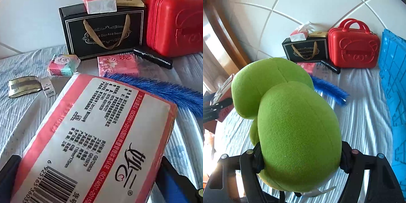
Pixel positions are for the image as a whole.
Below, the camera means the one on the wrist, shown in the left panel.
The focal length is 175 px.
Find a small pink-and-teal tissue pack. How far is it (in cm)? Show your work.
Location: (64, 65)
Edges: (48, 65), (78, 66)
Span in pixels = √((78 - 48)² + (66 - 65)²) = 30 px
Actual span ≈ 9.8 cm
Distance = focal length · actual span / span in pixels = 175 · 9.8 / 30 = 57.2 cm
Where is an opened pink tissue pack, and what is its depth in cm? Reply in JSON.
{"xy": [98, 1], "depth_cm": 42.1}
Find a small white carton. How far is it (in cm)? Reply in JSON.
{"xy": [48, 87], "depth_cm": 50.9}
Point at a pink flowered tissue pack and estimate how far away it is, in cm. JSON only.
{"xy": [117, 63], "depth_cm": 50.3}
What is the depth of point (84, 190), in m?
0.088
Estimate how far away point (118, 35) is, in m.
0.554
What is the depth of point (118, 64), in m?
0.501
